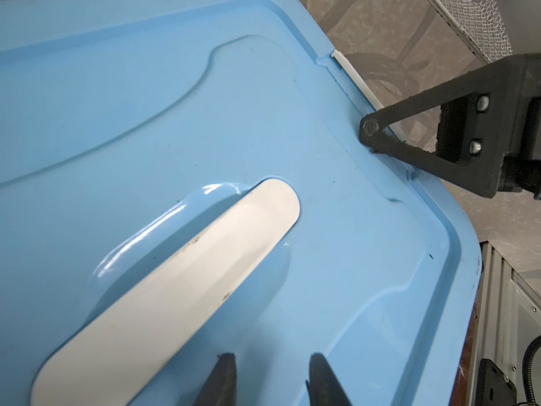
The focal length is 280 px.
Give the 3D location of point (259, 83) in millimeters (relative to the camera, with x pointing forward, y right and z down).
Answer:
(155, -6, -61)

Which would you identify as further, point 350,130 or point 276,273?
point 350,130

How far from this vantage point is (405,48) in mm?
435

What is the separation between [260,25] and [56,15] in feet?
0.344

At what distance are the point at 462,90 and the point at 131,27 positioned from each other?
167 mm

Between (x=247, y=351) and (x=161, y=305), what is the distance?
3.5 centimetres

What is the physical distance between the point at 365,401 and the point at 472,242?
0.127 m

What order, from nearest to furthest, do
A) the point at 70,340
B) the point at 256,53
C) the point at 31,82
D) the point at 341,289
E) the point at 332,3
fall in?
the point at 70,340 < the point at 31,82 < the point at 341,289 < the point at 256,53 < the point at 332,3

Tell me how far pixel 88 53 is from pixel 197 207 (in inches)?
2.88

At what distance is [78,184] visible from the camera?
9.7 cm

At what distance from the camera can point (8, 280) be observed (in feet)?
0.261

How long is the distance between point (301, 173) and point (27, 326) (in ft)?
0.383

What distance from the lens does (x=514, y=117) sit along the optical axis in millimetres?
141

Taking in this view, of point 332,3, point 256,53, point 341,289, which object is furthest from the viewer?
point 332,3

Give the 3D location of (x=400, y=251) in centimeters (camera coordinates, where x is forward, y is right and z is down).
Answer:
(15.8, 7.4, 2.6)

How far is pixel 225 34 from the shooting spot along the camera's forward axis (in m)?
0.157

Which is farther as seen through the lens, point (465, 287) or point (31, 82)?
point (465, 287)

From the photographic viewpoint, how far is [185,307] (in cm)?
9.5

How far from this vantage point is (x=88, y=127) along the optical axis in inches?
4.16

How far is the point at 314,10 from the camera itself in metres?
0.470

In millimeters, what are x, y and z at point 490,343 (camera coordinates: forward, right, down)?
(438, 348, 208)

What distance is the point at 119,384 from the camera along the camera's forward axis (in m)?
0.081

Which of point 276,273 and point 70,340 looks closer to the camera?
point 70,340
